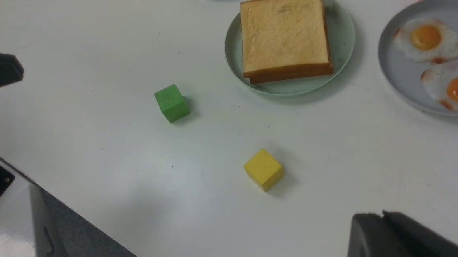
(1) What's the camera depth reading for the green cube @ (171, 103)? No need to be exact.
Solution: About 51 cm
(2) check: width of the green cube @ (171, 103) < 2.1 cm?
Solution: No
(3) how wide is the yellow cube @ (263, 169), more than 2 cm?
Solution: Yes
